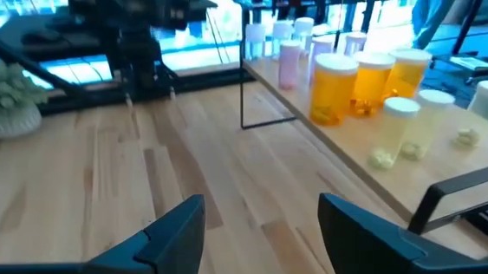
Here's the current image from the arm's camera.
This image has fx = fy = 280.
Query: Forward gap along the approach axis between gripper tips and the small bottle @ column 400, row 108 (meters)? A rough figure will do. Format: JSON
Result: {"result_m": 0.13}
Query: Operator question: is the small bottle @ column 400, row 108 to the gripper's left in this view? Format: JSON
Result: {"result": false}
